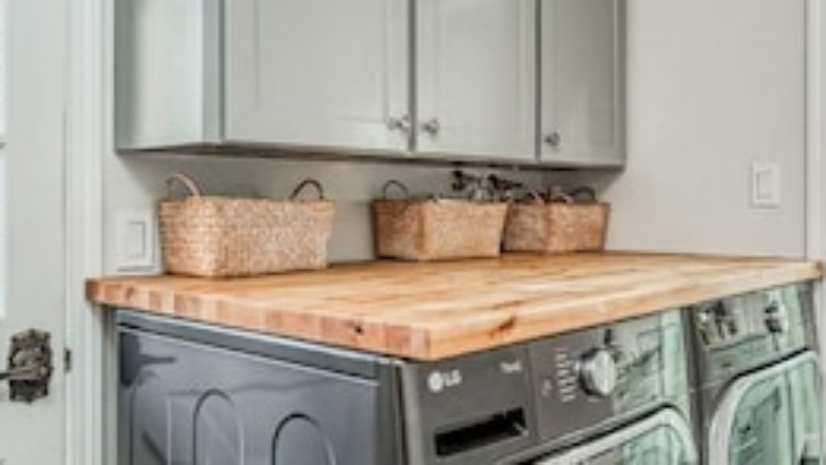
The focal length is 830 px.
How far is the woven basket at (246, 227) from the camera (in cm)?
163.4
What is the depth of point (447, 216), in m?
2.06
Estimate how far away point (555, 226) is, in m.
2.36
